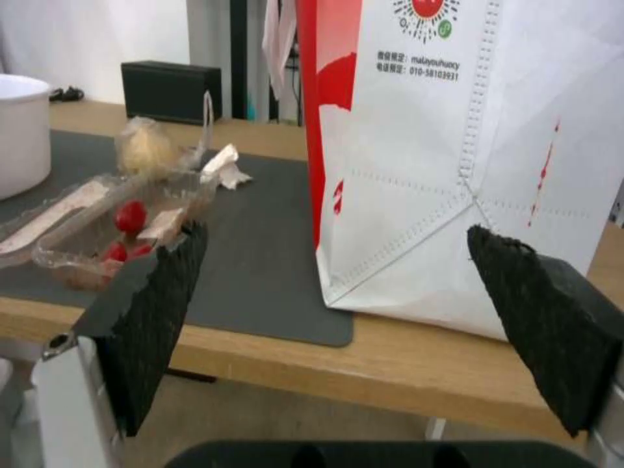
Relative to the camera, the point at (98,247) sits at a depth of 0.33 m.
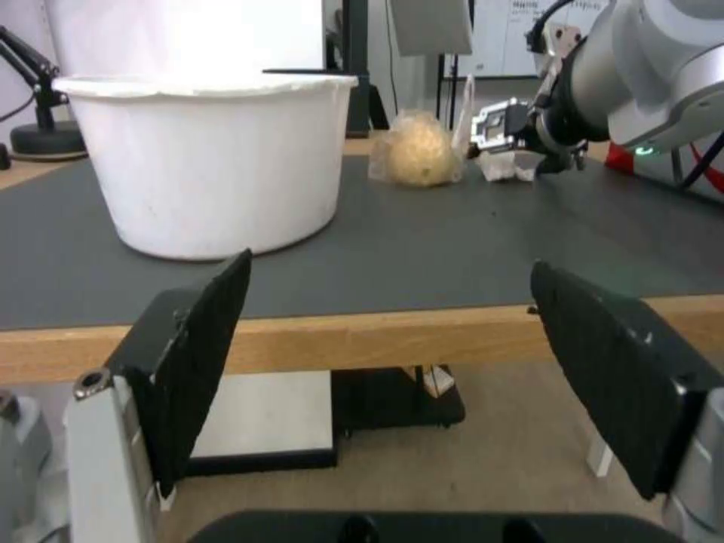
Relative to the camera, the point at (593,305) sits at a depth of 0.10 m.
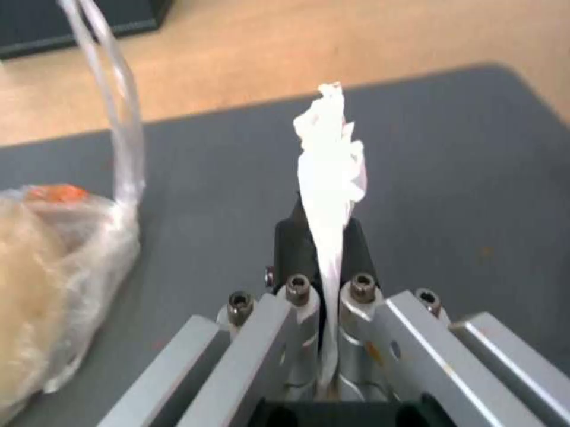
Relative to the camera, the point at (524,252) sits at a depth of 0.12 m.
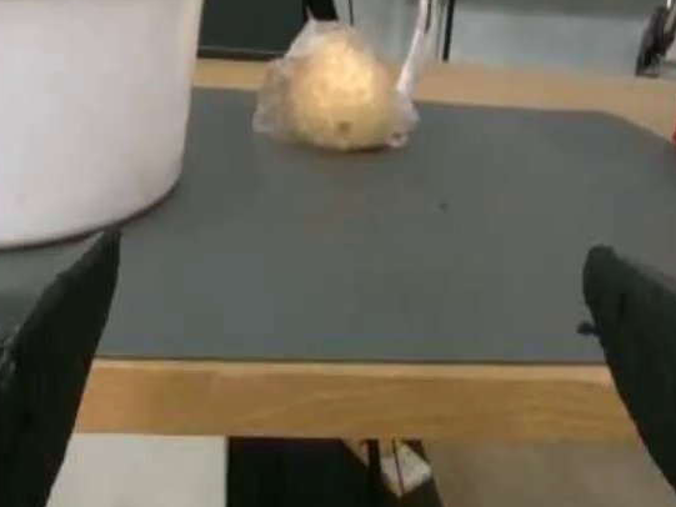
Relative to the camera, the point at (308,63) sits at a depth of 0.42 m.
